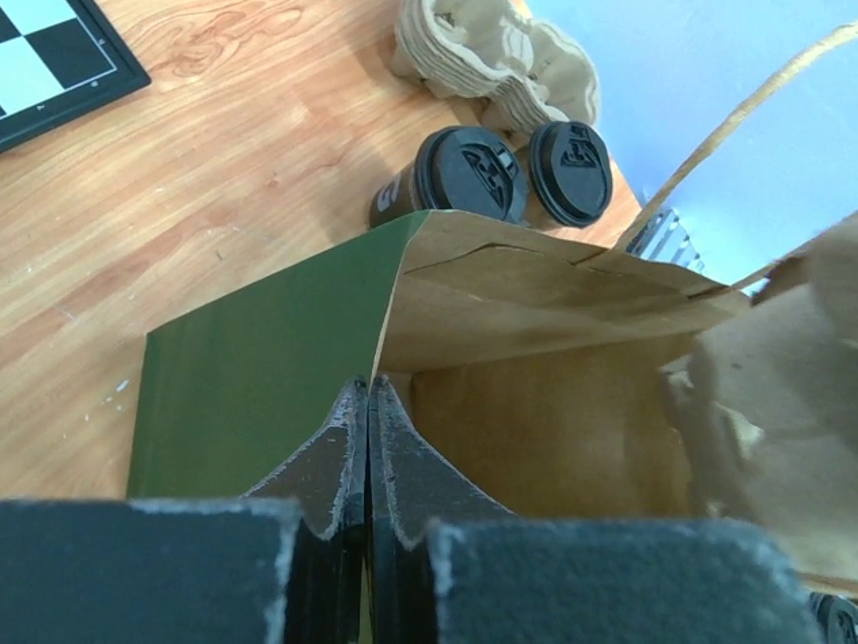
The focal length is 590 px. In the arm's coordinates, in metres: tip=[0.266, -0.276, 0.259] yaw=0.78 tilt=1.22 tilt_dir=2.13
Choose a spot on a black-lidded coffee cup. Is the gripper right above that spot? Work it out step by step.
Black-lidded coffee cup: at (462, 174)
Where the gripper would land: (295, 408)
Error right in the picture ≈ 0.159 m
Error up in the picture ≈ 0.178 m
Picture right, in the arm's axes = (cos(yaw), sin(yaw)) = (cos(0.78), sin(0.78)) = (0.711, 0.703)
Picture up, in the arm's axes = (-sin(yaw), cos(yaw)) = (-0.703, 0.711)
Move = error right * picture right + error up * picture up = 0.159 * (0.711, 0.703) + 0.178 * (-0.703, 0.711) = (-0.012, 0.238) m
New position = tip + move = (0.266, -0.276) + (-0.012, 0.238) = (0.254, -0.038) m
Length of the move = sqrt((-0.012)^2 + 0.238^2) = 0.238 m
Lined up (within 0.02 m)? 0.238 >= 0.02, so no
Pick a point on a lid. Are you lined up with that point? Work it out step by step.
Lid: at (569, 174)
Where the gripper would land: (295, 408)
Error right in the picture ≈ 0.271 m
Error up in the picture ≈ 0.214 m
Picture right, in the arm's axes = (cos(yaw), sin(yaw)) = (cos(0.78), sin(0.78)) = (0.711, 0.703)
Picture up, in the arm's axes = (-sin(yaw), cos(yaw)) = (-0.703, 0.711)
Move = error right * picture right + error up * picture up = 0.271 * (0.711, 0.703) + 0.214 * (-0.703, 0.711) = (0.042, 0.343) m
New position = tip + move = (0.266, -0.276) + (0.042, 0.343) = (0.308, 0.067) m
Length of the move = sqrt(0.042^2 + 0.343^2) = 0.346 m
Lined up (within 0.02 m)? 0.346 >= 0.02, so no
